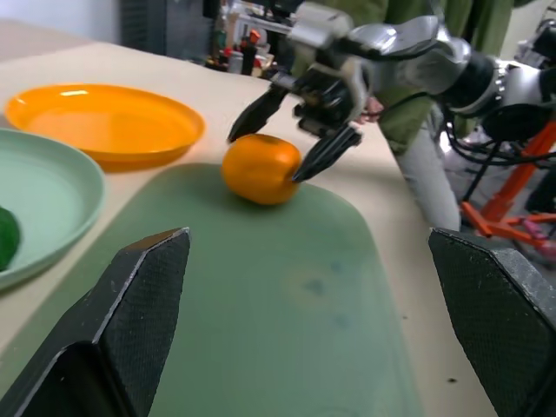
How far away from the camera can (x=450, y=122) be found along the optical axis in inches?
18.34

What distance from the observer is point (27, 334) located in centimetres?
17.1

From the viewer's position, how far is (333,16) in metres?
0.29

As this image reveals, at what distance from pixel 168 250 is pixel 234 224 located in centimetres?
20.2

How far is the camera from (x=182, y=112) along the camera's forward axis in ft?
1.47

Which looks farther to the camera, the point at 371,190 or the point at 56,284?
the point at 371,190

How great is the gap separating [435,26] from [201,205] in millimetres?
278

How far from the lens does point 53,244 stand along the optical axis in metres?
0.22

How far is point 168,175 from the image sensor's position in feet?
1.08

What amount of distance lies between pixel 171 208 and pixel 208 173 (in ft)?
0.25

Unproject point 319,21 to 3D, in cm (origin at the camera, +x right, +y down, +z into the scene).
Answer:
(3.5, -16.1, 29.0)

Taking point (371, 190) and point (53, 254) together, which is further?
point (371, 190)

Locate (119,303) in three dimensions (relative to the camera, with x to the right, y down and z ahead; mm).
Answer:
(-29, 17, 62)

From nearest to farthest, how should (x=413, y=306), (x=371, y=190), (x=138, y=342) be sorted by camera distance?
(x=138, y=342), (x=413, y=306), (x=371, y=190)

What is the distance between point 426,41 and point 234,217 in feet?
0.80

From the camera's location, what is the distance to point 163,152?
0.34m

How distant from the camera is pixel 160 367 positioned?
0.08m

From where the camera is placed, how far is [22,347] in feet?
0.54

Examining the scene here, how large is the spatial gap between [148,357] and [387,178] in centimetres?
41.3

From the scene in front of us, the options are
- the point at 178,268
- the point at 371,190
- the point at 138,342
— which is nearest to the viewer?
the point at 138,342

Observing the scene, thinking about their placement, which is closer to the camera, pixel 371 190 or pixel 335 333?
pixel 335 333

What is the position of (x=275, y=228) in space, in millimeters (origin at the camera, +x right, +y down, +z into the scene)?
(-2, 16, 294)

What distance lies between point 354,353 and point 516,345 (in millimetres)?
154
